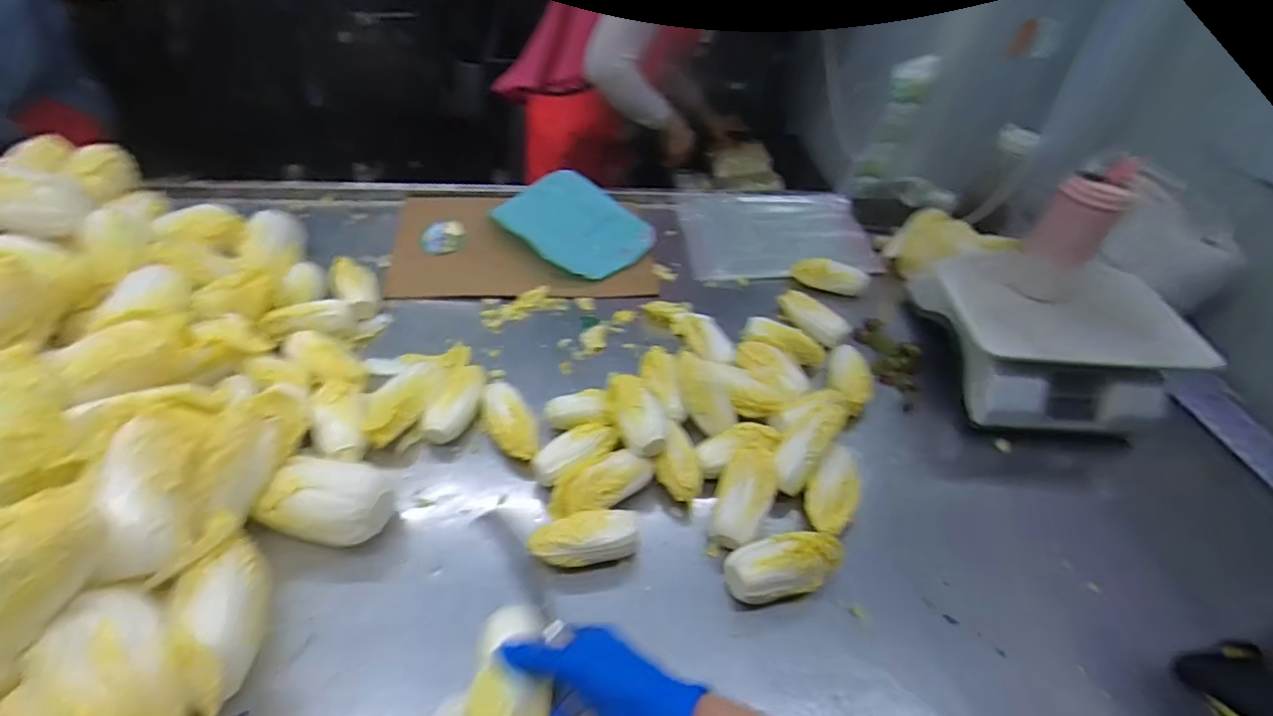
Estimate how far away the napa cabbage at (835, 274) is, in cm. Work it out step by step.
Opposite edges: (791, 266), (868, 286)
Real span ≈ 12.9 cm
Span in the image = sqrt((868 - 791)^2 + (286 - 266)^2) = 80 px
Focal length ≈ 600 px
Distance from the camera = focal length * real span / span in the image = 600 * 12.9 / 80 = 96.8 cm
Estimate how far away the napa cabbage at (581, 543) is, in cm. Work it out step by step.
Opposite edges: (528, 550), (638, 528)
Real span ≈ 11.6 cm
Span in the image = sqrt((638 - 528)^2 + (550 - 528)^2) = 112 px
Distance from the camera = focal length * real span / span in the image = 600 * 11.6 / 112 = 62.1 cm
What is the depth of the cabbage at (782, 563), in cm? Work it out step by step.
Opposite edges: (724, 580), (843, 549)
Real span ≈ 12.4 cm
Span in the image = sqrt((843 - 724)^2 + (580 - 549)^2) = 123 px
Distance from the camera = focal length * real span / span in the image = 600 * 12.4 / 123 = 60.5 cm
